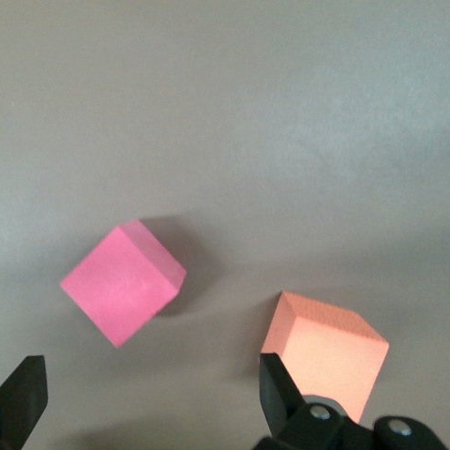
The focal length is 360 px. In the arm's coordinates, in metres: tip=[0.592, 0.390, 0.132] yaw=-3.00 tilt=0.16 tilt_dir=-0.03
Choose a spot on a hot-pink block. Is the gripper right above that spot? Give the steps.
Hot-pink block: at (128, 277)
Spot straight below the gripper: (188, 285)
Offset right in the picture ~ -0.033 m
Offset up in the picture ~ 0.020 m
Picture right, in the arm's axes = (cos(yaw), sin(yaw)) = (cos(-3.00), sin(-3.00)) = (-0.990, -0.141)
Picture up, in the arm's axes = (-sin(yaw), cos(yaw)) = (0.141, -0.990)
Move = offset right * picture right + offset up * picture up = -0.033 * (-0.990, -0.141) + 0.020 * (0.141, -0.990) = (0.035, -0.015) m
Target = tip + move = (0.592, 0.390) + (0.035, -0.015) = (0.627, 0.375) m
Length of the move = sqrt(0.035**2 + (-0.015)**2) = 0.038 m
Lined up (within 0.02 m)? 0.038 >= 0.02, so no
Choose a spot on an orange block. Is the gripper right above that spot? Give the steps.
Orange block: at (332, 353)
Spot straight below the gripper: (188, 285)
Offset right in the picture ~ 0.098 m
Offset up in the picture ~ -0.028 m
Picture right, in the arm's axes = (cos(yaw), sin(yaw)) = (cos(-3.00), sin(-3.00)) = (-0.990, -0.141)
Picture up, in the arm's axes = (-sin(yaw), cos(yaw)) = (0.141, -0.990)
Move = offset right * picture right + offset up * picture up = 0.098 * (-0.990, -0.141) + (-0.028) * (0.141, -0.990) = (-0.101, 0.014) m
Target = tip + move = (0.592, 0.390) + (-0.101, 0.014) = (0.491, 0.404) m
Length of the move = sqrt((-0.101)**2 + 0.014**2) = 0.102 m
Lined up (within 0.02 m)? 0.102 >= 0.02, so no
